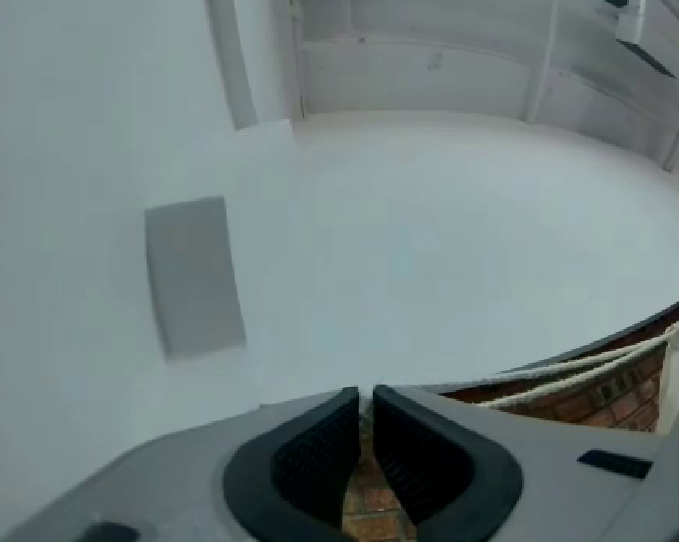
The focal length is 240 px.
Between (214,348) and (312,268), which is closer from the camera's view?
(214,348)

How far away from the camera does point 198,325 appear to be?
1.046 feet

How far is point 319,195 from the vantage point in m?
0.676

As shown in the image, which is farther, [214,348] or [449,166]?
[449,166]

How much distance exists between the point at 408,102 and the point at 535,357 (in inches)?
64.68

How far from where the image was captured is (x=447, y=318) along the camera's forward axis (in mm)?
381

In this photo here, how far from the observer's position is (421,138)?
964 mm

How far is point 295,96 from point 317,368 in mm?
1446

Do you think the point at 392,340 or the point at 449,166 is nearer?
the point at 392,340

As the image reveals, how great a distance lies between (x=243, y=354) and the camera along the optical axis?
0.322m

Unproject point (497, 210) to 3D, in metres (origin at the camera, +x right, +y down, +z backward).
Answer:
(0.446, -0.172, -0.574)

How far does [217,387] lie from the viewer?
29.5cm

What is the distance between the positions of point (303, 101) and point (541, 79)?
1688 millimetres

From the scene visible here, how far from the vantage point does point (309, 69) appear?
46.50 inches

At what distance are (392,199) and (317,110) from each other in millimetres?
1178

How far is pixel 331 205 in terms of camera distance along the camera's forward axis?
0.632 m

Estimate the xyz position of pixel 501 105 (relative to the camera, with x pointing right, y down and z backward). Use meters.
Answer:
(1.152, -1.213, -1.275)

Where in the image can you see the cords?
[566,383]
